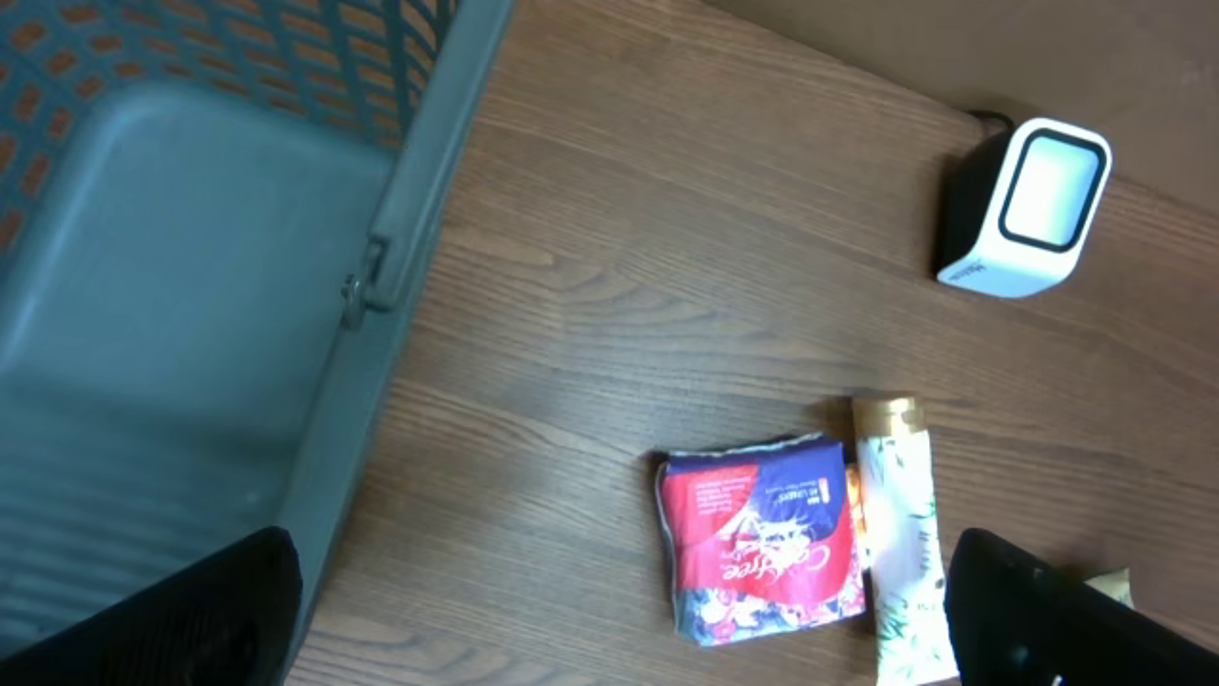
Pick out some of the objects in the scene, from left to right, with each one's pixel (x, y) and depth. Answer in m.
- blue-gray plastic basket: [219, 220]; 0.404 m
- pink and purple packet: [760, 540]; 0.410 m
- white floral tube: [894, 454]; 0.432 m
- white and black speaker: [1018, 214]; 0.467 m

